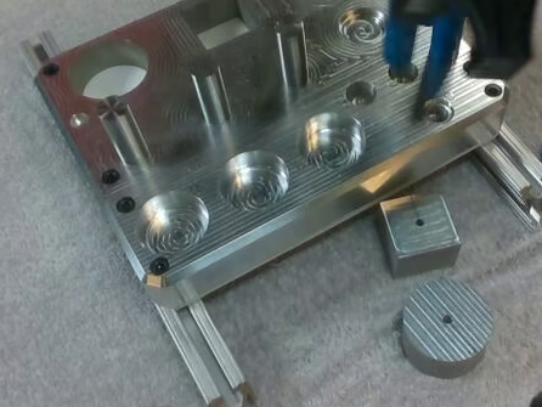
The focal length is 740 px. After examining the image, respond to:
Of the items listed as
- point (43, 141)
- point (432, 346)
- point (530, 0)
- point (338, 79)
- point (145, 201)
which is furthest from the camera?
point (43, 141)

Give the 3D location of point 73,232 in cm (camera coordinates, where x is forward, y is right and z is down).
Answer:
(48.8, -12.6, 1.9)

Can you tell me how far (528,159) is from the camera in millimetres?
456

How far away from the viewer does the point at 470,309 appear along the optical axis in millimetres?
402

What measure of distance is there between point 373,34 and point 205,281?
0.192m

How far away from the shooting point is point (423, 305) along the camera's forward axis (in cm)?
40.7

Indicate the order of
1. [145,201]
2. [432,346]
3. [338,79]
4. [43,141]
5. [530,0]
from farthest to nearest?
[43,141] → [338,79] → [145,201] → [432,346] → [530,0]

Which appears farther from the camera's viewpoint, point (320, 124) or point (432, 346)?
point (320, 124)

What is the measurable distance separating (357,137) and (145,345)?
175mm

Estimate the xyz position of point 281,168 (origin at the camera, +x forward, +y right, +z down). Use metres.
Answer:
(0.431, 0.006, -0.021)

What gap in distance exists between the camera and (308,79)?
1.511 ft

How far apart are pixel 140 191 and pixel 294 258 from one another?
4.04 inches

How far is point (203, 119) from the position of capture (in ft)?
1.484

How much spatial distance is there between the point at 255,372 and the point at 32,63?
0.271 meters

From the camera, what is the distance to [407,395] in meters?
0.409

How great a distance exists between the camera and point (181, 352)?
0.415 m

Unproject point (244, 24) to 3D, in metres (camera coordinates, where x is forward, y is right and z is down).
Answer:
(0.522, -0.018, -0.124)

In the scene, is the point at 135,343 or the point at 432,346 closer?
the point at 432,346

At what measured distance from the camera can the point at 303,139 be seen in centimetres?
43.8

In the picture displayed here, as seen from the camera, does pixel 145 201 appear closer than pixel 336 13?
Yes

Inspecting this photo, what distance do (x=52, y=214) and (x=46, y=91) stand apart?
0.079m

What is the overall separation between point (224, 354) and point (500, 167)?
205 mm

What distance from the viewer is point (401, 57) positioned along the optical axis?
0.427 m
